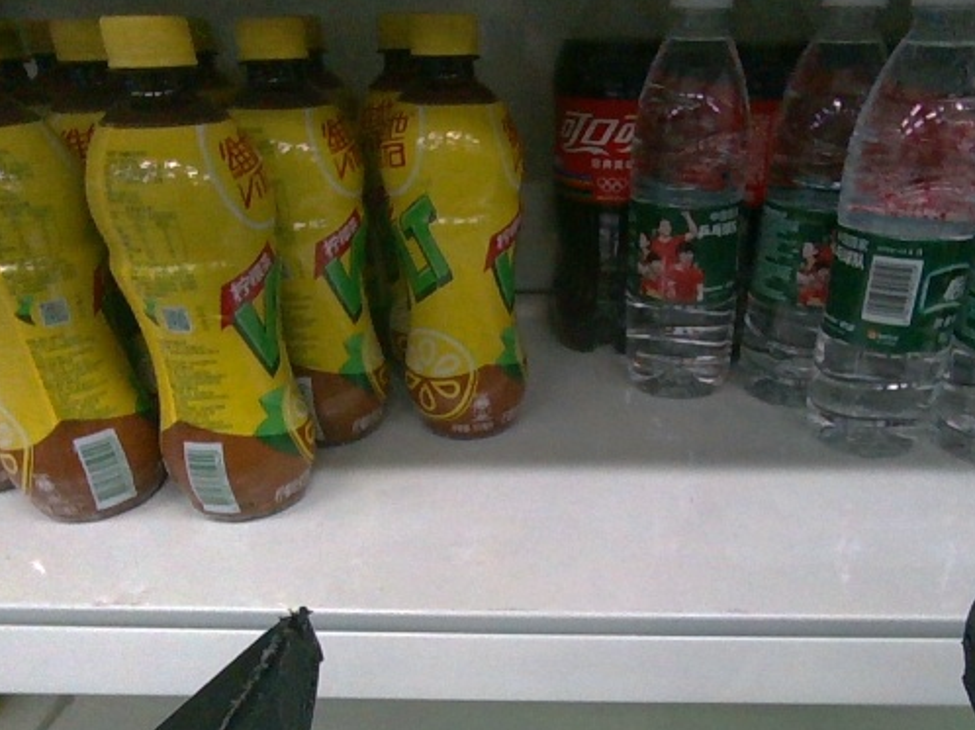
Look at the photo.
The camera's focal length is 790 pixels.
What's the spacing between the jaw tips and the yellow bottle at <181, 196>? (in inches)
10
